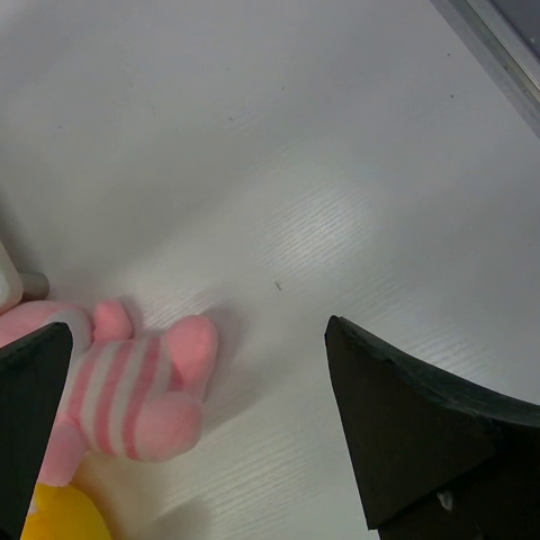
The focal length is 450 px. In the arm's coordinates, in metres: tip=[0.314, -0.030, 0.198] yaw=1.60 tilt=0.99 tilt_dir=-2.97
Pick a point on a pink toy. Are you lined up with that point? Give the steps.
Pink toy: pixel (134, 393)
Where the gripper would land if it went straight down: (260, 324)
Offset right in the image: about -0.068 m
Offset up in the image: about -0.039 m
Image right, in the arm's axes = (cos(yaw), sin(yaw)) = (cos(1.60), sin(1.60)) = (-0.029, 1.000)
Image up, in the arm's axes = (-sin(yaw), cos(yaw)) = (-1.000, -0.029)
Move = offset right * image right + offset up * image up = -0.068 * (-0.029, 1.000) + (-0.039) * (-1.000, -0.029) = (0.041, -0.067) m
Target = tip + move = (0.314, -0.030) + (0.041, -0.067) = (0.355, -0.097) m
Distance to move = sqrt(0.041^2 + (-0.067)^2) = 0.079 m
Lined up (within 0.02 m)? 0.079 >= 0.02, so no
